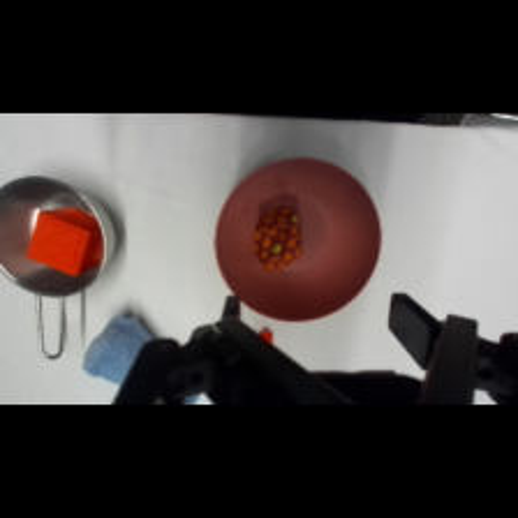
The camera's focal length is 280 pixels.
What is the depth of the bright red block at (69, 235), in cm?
32.1
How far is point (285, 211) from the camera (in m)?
0.271
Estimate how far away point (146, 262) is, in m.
0.360
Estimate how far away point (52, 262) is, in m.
0.310
